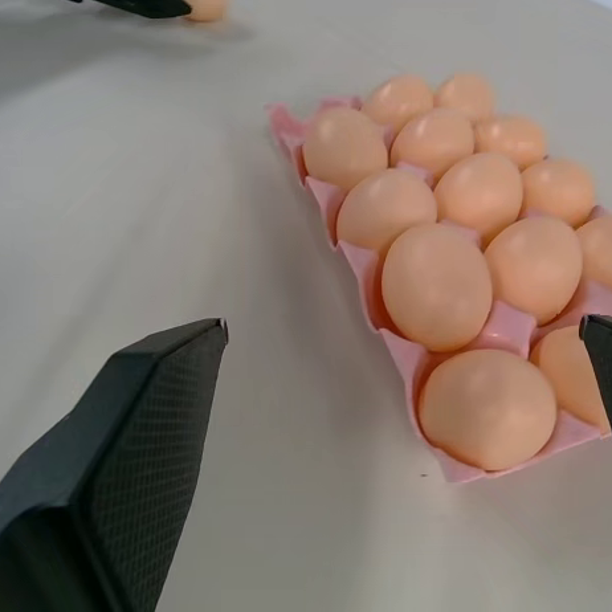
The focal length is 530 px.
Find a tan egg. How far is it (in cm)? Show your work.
Location: (486, 409)
Edges: (424, 387), (553, 430)
Apparent span = sqrt((553 - 424)**2 + (430 - 387)**2) = 136 px
Physical span ~ 4.3 cm
Depth = focal length * physical span / apparent span = 530 * 4.3 / 136 = 16.8 cm
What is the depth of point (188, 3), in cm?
38.3
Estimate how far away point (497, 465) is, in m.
0.165
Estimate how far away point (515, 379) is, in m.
0.167
